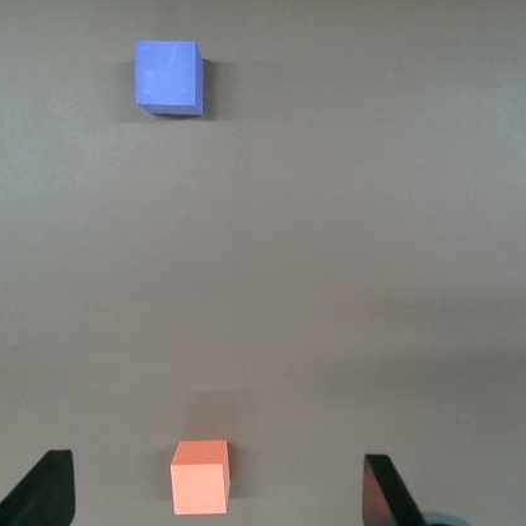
Operator: Alignment to the blue block, two components please: lateral and vertical.
[A] right by 7.0 centimeters; up by 23.4 centimeters
[B] left by 7.0 centimeters; up by 23.4 centimeters
[C] right by 7.0 centimeters; down by 23.4 centimeters
[D] left by 7.0 centimeters; down by 23.4 centimeters
Robot: [B]
Operator: Looking down the gripper's axis, how far ahead of the tips is the blue block?
[A] 49.3 centimeters
[B] 24.0 centimeters
[C] 16.7 centimeters
[D] 34.4 centimeters
Robot: [D]
